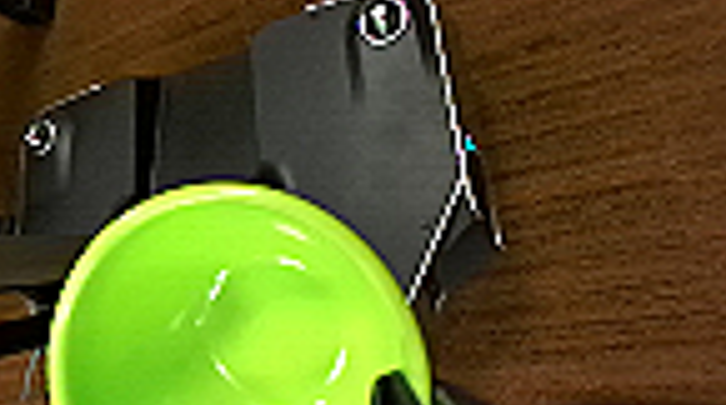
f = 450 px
1. Which of point (62,222) or point (408,82) is the shorter distance from the camera? Answer in a sentence.
Point (408,82) is closer to the camera.
2. Work out how far point (648,87) is from the camera's viewpoint. In mm, please. Answer in a sentence.
The depth is 641 millimetres.
3. What's the camera's distance to point (17,82) in mm? Answer in a sentence.
Point (17,82) sits about 1052 millimetres away.
4. Range to point (433,187) in mm? Tell me briefly.
Somewhere near 447 millimetres.
